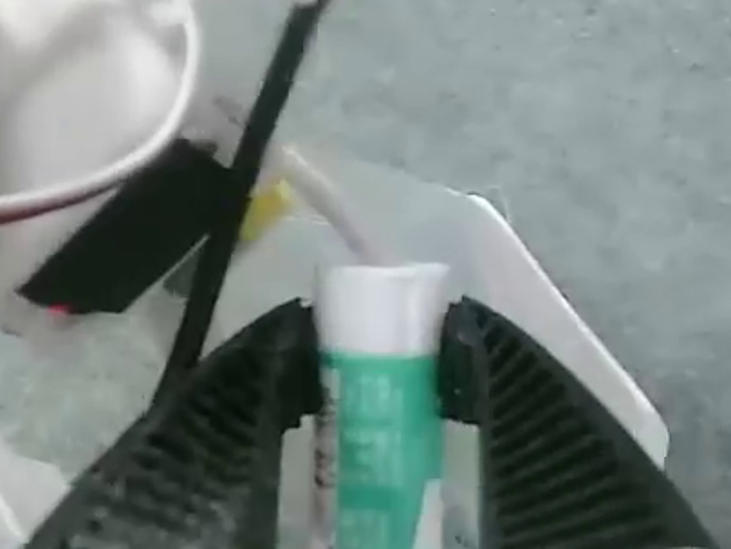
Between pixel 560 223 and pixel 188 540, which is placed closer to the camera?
pixel 188 540

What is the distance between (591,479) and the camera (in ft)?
0.311

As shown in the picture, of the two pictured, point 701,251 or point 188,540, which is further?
point 701,251

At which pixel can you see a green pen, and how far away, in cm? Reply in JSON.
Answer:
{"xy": [376, 461], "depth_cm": 12.6}

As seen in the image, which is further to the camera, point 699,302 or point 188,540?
point 699,302

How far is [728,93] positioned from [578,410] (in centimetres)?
31.2

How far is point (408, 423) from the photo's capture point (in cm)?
12.7

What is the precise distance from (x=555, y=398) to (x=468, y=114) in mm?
276

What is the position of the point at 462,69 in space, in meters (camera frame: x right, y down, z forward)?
(0.046, -0.096, 0.377)

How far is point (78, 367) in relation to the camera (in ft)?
1.109

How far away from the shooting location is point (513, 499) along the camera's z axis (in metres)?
0.094

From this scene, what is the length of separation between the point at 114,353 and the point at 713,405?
238 mm

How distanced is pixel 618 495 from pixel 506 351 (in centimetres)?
3.2

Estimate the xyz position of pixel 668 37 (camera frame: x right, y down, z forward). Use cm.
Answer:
(14.5, -11.3, 37.7)

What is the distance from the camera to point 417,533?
126 millimetres

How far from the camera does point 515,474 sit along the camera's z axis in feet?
0.320

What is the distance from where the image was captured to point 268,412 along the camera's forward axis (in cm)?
11.0

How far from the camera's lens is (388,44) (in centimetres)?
38.4
